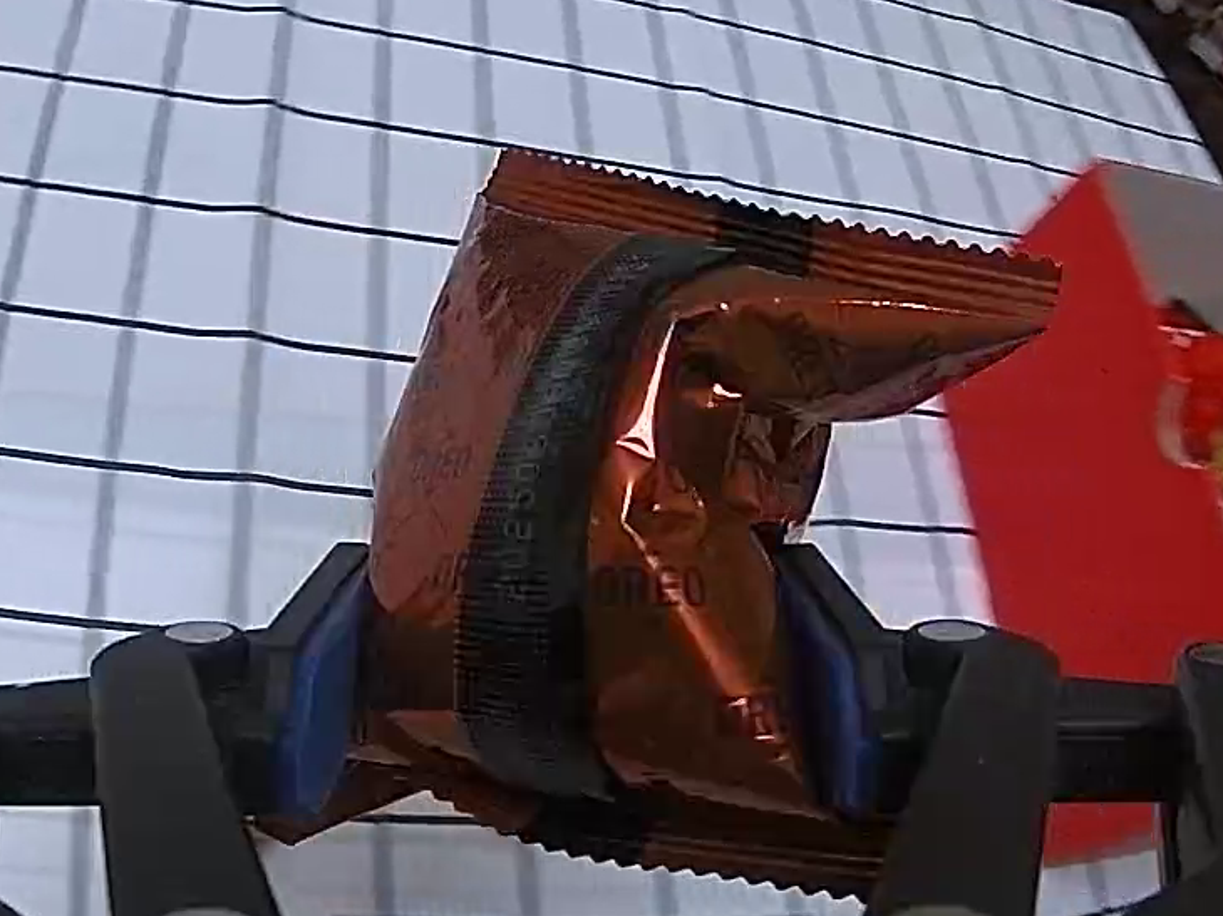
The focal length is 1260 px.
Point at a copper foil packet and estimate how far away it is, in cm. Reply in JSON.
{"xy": [639, 369], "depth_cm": 12.1}
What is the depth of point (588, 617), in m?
0.12
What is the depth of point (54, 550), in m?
0.31
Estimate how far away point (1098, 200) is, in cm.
37.9
